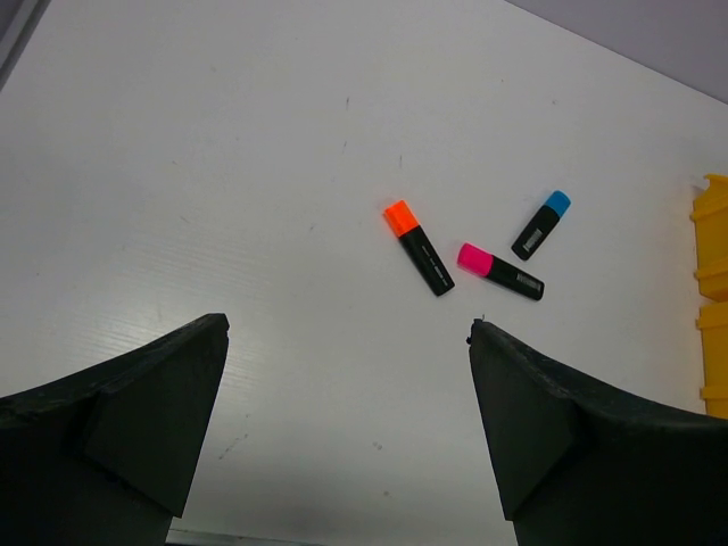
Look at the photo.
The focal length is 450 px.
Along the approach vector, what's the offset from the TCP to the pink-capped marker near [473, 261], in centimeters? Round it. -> 23 centimeters forward.
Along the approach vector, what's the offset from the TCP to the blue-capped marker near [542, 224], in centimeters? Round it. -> 29 centimeters forward.
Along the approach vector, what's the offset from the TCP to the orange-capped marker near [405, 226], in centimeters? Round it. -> 24 centimeters forward.
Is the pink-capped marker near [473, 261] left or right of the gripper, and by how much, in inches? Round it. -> Close to 5 inches to the right.
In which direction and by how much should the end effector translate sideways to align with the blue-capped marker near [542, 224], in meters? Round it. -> 0.21 meters to the right, approximately.
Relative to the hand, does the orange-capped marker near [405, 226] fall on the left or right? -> Should be right.
